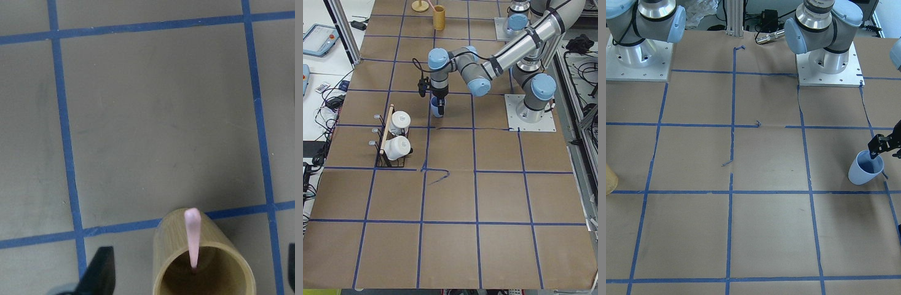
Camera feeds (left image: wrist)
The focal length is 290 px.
Prompt: Up-down offset from the TCP line to the pink chopstick at (192,236), per the wrist camera (cm)?
Response: 0.5 cm up

Prompt: How much farther forward along the gripper's pointing direction is the pink chopstick at (192,236) than the fingertips (cm)?
Response: 0.8 cm

Prompt: Measure the sideways offset of the pink chopstick at (192,236) from the jaws. Measure in cm.
Response: 0.3 cm left

